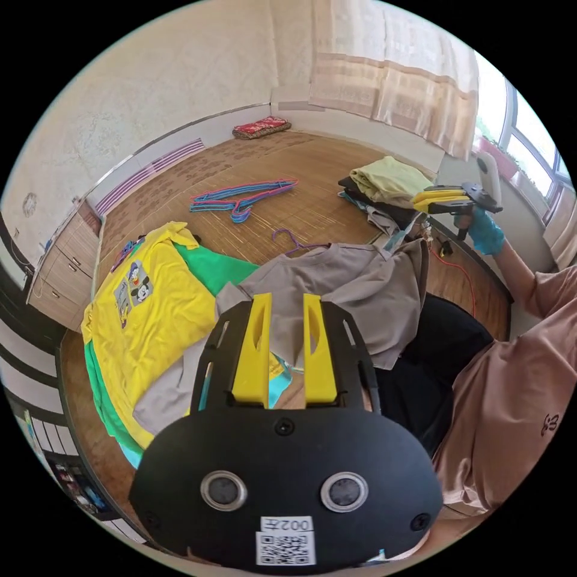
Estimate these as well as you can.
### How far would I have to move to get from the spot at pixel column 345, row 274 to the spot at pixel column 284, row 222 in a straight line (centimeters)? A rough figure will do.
approx 29 cm

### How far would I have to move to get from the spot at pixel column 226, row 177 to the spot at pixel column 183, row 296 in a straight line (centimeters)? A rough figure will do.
approx 82 cm

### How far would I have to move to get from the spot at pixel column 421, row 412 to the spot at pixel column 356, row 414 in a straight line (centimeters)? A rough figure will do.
approx 32 cm

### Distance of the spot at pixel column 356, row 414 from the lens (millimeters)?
Somewhere near 48 mm.

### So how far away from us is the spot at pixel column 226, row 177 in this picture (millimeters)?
Approximately 813 mm.

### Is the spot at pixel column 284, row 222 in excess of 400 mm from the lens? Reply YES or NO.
YES

